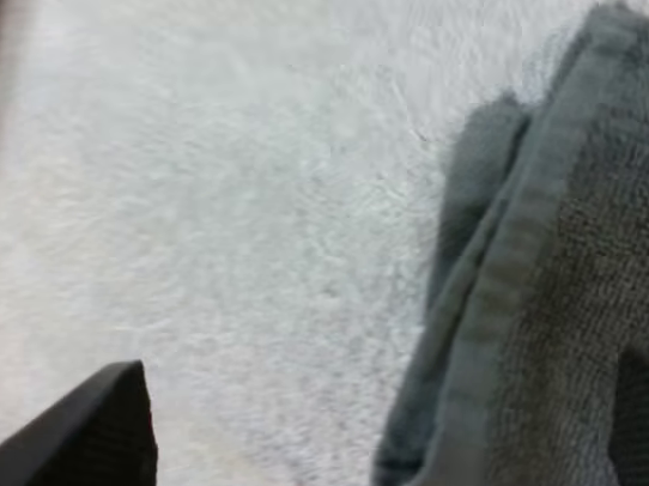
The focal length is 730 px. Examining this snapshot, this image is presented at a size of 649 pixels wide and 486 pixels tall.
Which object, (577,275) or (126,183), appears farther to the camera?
(126,183)

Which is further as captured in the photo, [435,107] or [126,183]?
[126,183]

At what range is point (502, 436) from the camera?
0.216 m

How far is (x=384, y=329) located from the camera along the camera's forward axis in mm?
237

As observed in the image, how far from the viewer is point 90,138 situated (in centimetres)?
29.7

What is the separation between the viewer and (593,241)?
7.99 inches

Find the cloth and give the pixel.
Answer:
(594, 286)

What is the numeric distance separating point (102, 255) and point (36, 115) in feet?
0.222

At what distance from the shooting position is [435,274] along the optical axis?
22.8cm

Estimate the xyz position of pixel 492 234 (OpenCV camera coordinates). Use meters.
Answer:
(0.050, -0.003, 0.217)

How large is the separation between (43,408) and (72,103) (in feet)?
0.428

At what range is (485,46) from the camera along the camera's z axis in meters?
0.216

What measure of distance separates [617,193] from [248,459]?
15.7 centimetres

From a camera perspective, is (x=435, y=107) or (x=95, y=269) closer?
(x=435, y=107)

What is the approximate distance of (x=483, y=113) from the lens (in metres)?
0.218

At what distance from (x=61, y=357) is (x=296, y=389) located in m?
0.115

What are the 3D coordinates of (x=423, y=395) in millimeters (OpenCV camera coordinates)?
(31, 48, 230)

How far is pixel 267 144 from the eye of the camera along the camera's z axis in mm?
256
